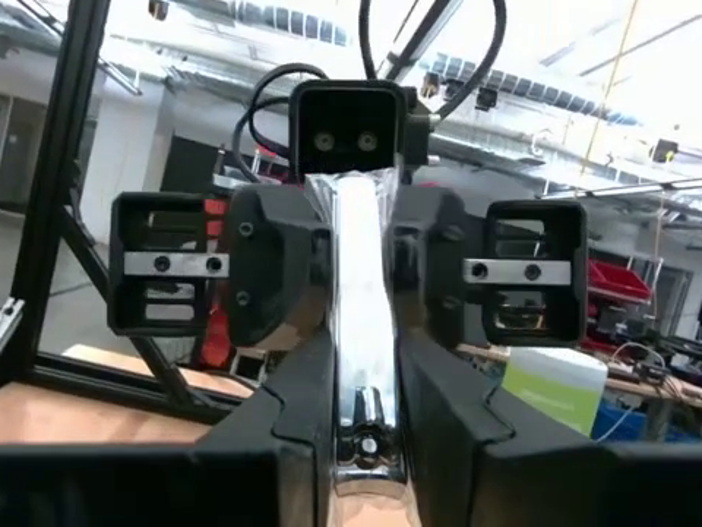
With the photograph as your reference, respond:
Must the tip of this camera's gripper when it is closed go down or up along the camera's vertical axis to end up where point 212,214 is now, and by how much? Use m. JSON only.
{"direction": "up", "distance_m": 0.040}

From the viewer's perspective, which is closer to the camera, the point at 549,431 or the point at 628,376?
the point at 549,431

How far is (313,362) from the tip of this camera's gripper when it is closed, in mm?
26

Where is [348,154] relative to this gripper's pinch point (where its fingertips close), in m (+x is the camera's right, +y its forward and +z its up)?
(-0.003, 0.101, 0.067)

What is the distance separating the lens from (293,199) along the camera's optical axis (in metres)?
0.16

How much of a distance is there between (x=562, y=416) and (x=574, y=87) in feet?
15.04

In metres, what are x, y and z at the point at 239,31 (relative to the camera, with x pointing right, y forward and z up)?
(-1.042, 4.327, 2.145)

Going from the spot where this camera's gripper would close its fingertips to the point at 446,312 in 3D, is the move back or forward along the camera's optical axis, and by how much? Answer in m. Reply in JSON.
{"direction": "forward", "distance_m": 0.059}

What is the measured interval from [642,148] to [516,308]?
18.608ft

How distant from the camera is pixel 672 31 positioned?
378.5cm

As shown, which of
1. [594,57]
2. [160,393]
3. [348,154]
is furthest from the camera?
[594,57]

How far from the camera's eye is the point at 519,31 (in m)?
3.99

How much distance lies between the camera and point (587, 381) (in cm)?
56.3

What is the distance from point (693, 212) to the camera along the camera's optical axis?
524.4cm

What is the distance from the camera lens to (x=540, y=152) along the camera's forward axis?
5.01 m

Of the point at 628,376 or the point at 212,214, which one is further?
the point at 628,376

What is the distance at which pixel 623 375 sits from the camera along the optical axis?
98.78 inches

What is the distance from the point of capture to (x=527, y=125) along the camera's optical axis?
4813 millimetres

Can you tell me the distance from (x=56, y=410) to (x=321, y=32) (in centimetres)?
426.9

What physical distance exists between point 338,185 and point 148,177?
510.2cm

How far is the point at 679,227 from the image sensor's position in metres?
5.24

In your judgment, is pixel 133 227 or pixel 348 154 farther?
pixel 348 154

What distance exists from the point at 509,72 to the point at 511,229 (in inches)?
179.86

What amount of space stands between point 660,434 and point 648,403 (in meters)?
0.17

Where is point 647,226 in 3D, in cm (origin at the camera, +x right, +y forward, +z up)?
(308.8, 521.1, 38.9)

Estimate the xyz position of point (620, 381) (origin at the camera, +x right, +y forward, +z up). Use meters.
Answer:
(1.323, 2.435, -0.582)

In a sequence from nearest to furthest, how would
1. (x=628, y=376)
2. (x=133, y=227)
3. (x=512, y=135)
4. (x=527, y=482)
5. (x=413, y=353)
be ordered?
1. (x=527, y=482)
2. (x=413, y=353)
3. (x=133, y=227)
4. (x=628, y=376)
5. (x=512, y=135)
